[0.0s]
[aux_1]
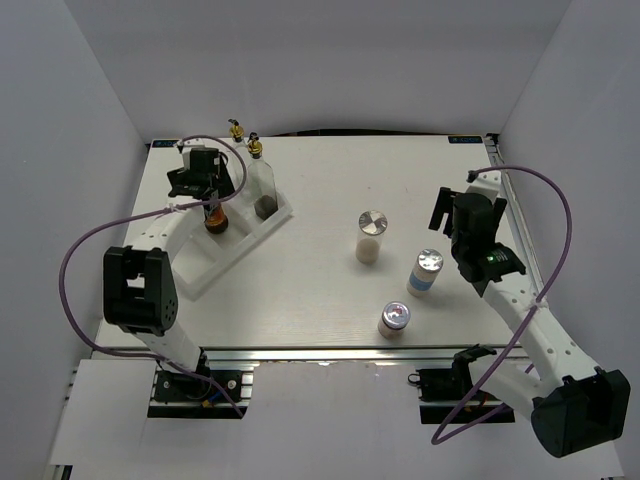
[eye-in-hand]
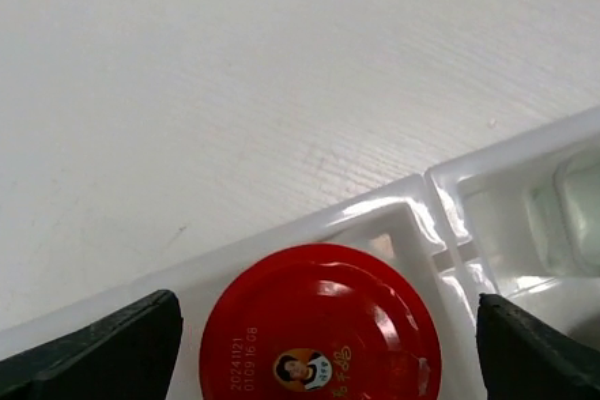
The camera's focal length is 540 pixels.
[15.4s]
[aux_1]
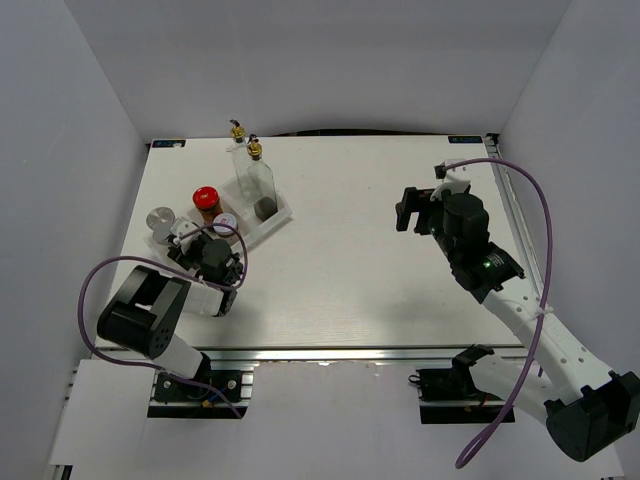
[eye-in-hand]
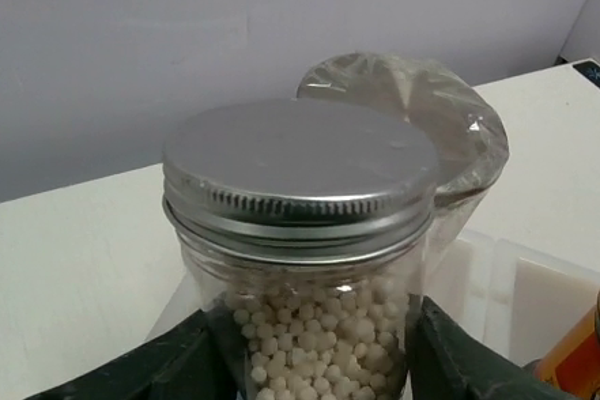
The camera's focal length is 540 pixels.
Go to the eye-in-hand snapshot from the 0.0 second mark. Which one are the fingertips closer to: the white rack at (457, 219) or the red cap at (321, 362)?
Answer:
the red cap
